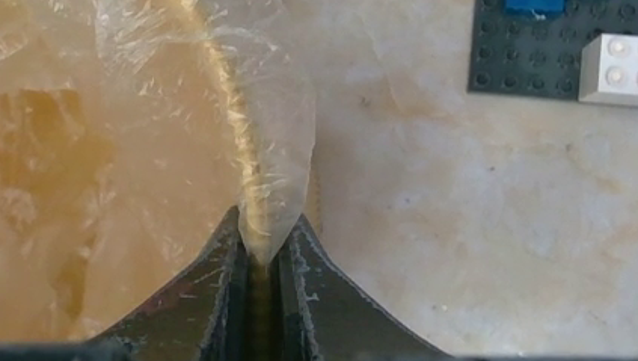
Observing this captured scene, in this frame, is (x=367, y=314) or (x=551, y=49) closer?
(x=367, y=314)

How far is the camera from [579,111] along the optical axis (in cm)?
40.2

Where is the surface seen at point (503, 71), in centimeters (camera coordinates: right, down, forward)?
(11.2, -6.7, 39.9)

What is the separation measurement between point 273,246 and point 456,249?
306mm

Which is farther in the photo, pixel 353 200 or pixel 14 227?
pixel 353 200

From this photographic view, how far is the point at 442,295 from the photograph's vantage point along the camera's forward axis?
409 millimetres

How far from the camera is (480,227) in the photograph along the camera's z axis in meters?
0.41

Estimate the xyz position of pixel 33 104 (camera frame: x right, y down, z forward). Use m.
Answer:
(-0.092, -0.024, 0.204)

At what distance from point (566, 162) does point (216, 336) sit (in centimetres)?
36.0

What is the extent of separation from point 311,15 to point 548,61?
0.15 meters

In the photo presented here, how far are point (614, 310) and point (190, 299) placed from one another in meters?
0.37

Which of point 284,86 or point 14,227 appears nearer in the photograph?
point 284,86

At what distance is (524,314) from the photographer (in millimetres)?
404

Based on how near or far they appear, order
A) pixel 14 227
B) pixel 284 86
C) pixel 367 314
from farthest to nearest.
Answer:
1. pixel 14 227
2. pixel 284 86
3. pixel 367 314

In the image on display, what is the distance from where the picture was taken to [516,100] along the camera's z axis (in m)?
0.41

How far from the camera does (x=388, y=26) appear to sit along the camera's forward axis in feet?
1.36

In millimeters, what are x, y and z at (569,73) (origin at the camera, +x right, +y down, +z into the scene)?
(150, -65, 394)

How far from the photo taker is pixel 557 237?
402 mm

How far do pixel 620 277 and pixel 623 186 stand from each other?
53 millimetres

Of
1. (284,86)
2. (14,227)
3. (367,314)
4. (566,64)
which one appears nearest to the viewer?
(367,314)

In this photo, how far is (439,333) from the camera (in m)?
0.41

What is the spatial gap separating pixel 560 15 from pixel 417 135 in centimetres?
11.1

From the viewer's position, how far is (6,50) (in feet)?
0.61
